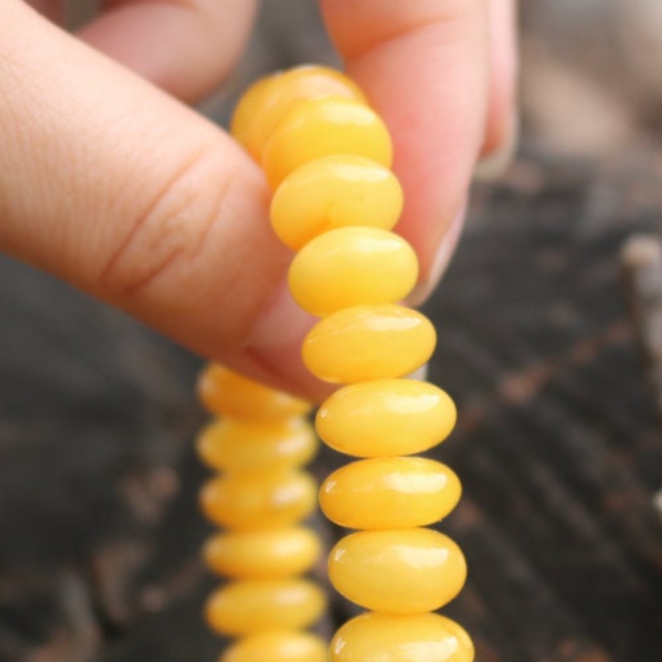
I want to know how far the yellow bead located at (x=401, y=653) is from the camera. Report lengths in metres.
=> 0.126 m
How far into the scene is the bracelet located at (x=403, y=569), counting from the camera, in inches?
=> 5.0 in
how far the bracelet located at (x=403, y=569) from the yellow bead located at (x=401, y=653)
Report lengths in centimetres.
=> 0.6 cm
